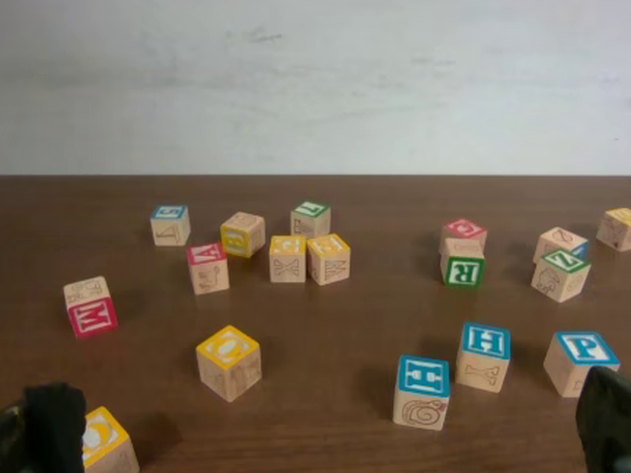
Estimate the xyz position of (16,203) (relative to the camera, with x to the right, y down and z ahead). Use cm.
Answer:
(-34.9, -3.9, 55.1)

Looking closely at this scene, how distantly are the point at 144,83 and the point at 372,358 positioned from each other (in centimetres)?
42.9

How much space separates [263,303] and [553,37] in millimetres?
455

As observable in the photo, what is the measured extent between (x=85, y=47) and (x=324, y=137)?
29.8 centimetres

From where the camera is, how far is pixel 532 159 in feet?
2.04

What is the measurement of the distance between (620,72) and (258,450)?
1.944 ft

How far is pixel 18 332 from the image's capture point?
0.36 m

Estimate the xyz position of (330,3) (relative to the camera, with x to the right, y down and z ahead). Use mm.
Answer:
(16, -259, 524)

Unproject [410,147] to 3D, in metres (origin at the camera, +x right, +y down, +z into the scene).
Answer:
(0.122, -0.115, 0.612)

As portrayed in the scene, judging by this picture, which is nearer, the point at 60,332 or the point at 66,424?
the point at 66,424

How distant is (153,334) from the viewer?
0.36 meters

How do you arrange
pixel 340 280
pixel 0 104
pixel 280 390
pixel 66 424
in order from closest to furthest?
1. pixel 66 424
2. pixel 280 390
3. pixel 340 280
4. pixel 0 104

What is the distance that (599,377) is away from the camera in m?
0.08

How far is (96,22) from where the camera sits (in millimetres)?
531

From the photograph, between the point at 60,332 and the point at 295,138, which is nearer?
the point at 60,332

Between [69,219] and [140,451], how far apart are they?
332 millimetres

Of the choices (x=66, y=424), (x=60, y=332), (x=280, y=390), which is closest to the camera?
(x=66, y=424)

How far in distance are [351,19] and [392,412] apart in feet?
1.41

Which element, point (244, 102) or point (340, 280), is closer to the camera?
point (340, 280)

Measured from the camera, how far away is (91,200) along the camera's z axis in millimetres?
559

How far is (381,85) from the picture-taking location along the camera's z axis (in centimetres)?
57.1

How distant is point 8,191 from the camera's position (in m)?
0.58

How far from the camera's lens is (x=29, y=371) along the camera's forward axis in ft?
1.07
